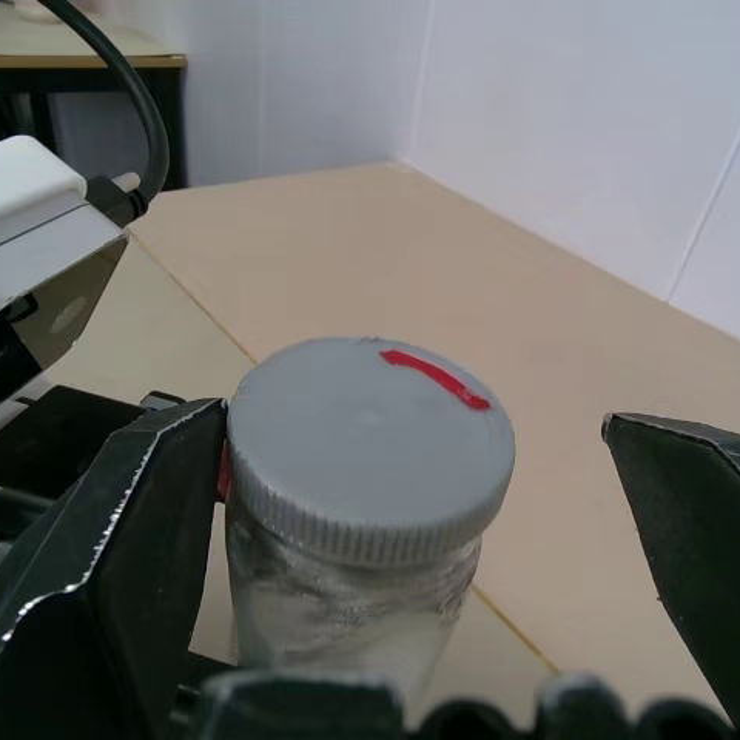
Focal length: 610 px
> width of the ribbed grey lid located at (370, 463) in inches?
1.7 inches
> What's the camera's distance to the ribbed grey lid located at (370, 463) in inches?
3.4 inches
